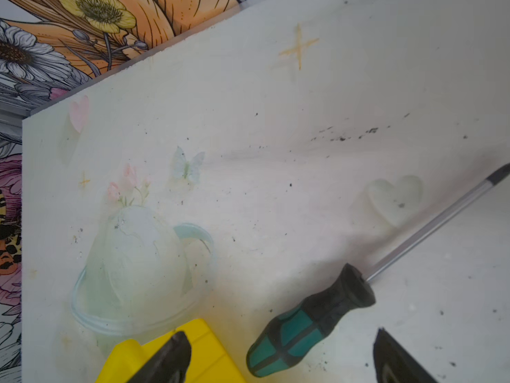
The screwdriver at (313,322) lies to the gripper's right.
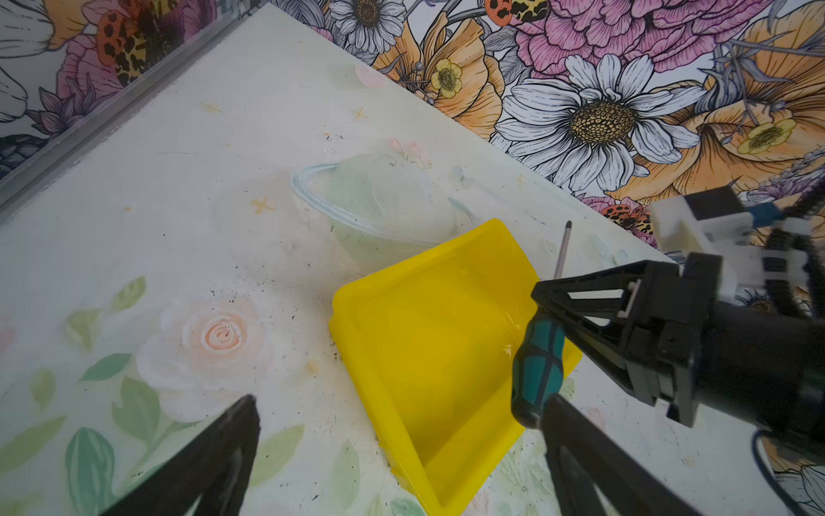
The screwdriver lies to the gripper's right.
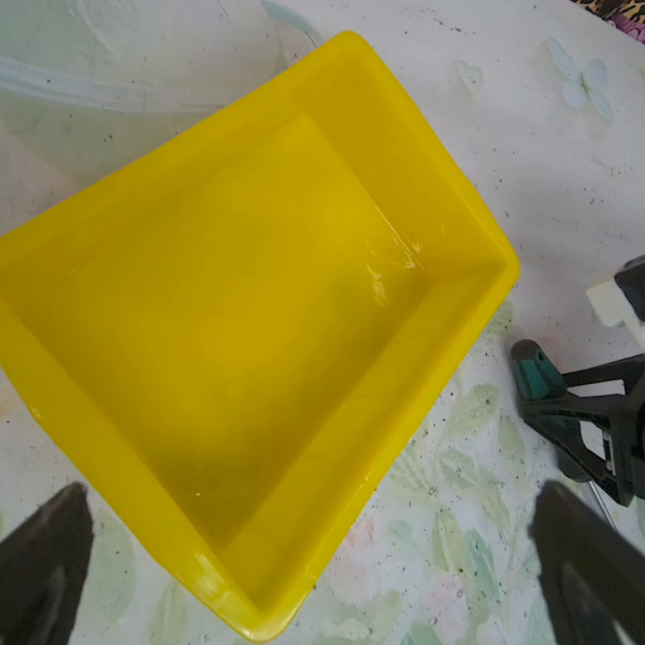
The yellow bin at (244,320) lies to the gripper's left.
